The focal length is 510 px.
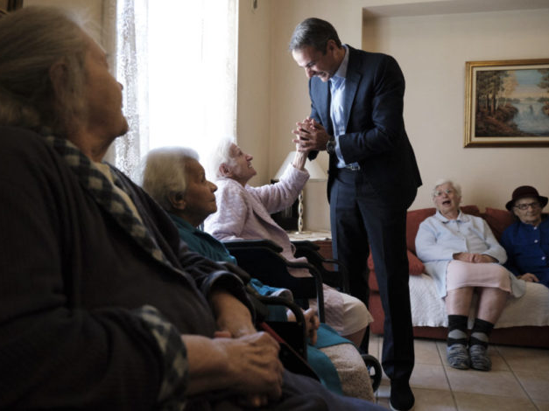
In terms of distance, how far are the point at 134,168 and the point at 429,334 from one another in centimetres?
244

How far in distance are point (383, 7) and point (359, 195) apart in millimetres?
2675

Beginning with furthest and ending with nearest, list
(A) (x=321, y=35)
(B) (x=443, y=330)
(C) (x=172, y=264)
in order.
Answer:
(B) (x=443, y=330) → (A) (x=321, y=35) → (C) (x=172, y=264)

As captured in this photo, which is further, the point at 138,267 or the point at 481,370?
the point at 481,370

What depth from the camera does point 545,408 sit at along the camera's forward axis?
8.10 feet

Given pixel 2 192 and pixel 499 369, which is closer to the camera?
pixel 2 192

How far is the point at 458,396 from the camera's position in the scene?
102 inches

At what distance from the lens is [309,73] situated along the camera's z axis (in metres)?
2.49

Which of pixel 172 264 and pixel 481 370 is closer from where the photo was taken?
pixel 172 264

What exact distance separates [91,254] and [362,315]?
157cm

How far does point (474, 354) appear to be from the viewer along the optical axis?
3084 millimetres

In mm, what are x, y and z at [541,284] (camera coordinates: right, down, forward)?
(1760, 523, 3426)

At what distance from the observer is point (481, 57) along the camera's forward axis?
14.9ft

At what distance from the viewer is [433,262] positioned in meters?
3.63

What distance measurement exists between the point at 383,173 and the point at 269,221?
572 mm

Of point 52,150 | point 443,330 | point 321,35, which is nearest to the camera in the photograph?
point 52,150

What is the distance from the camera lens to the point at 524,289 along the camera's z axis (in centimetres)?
338

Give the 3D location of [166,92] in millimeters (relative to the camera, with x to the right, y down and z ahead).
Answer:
(-563, -592, 2632)

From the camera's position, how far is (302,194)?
4.55m

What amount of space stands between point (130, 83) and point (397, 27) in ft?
10.9

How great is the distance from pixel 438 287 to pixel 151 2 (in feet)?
8.25

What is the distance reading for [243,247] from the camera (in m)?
1.98

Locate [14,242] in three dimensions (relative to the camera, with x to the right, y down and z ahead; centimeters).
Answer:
(-34, 5, 66)
